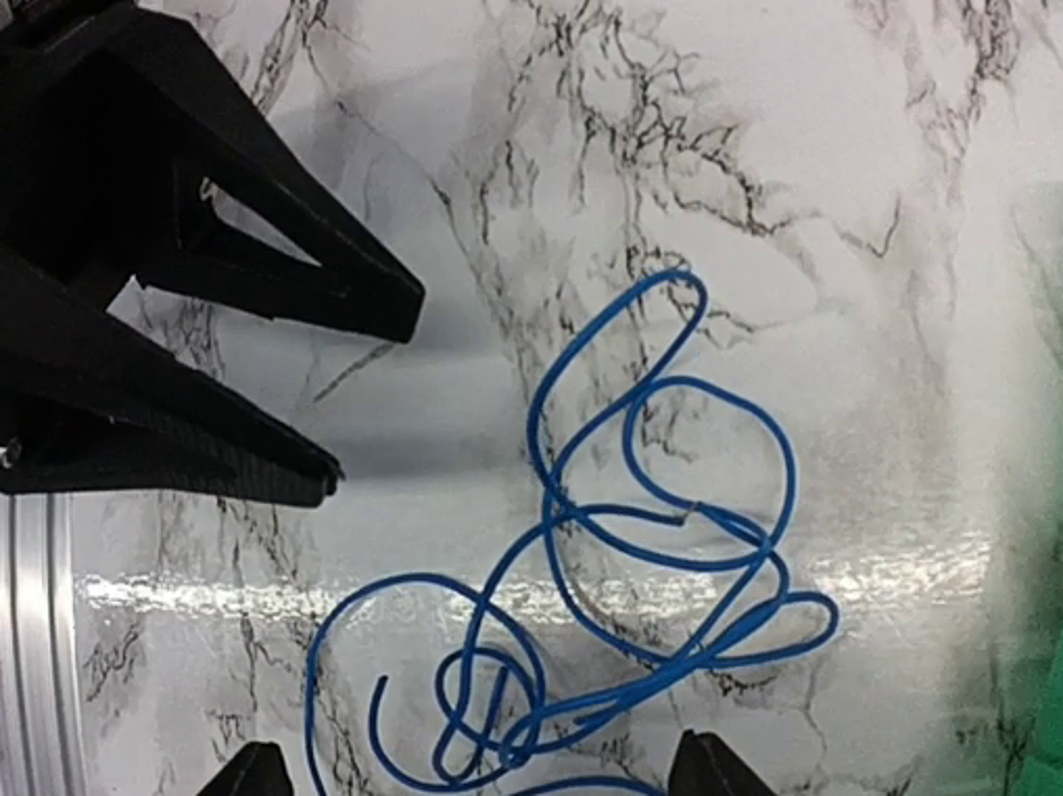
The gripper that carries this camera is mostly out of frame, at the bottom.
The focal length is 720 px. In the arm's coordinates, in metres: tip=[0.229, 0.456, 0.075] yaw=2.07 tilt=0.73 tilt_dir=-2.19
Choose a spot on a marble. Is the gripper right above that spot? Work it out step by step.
Marble: at (848, 118)
Spot straight below the gripper: (587, 695)
Error right in the image: about 0.073 m
Error up in the image: about 0.130 m
Image right, in the arm's axes = (cos(yaw), sin(yaw)) = (cos(2.07), sin(2.07)) = (-0.479, 0.878)
Image up, in the arm's axes = (-sin(yaw), cos(yaw)) = (-0.878, -0.479)
Move = error right * image right + error up * image up = 0.073 * (-0.479, 0.878) + 0.130 * (-0.878, -0.479) = (-0.149, 0.002) m
Goal = tip + move = (0.229, 0.456) + (-0.149, 0.002) = (0.080, 0.458) m
Length of the move = sqrt((-0.149)^2 + 0.002^2) = 0.149 m
Lined up (within 0.02 m)? 0.149 >= 0.02, so no
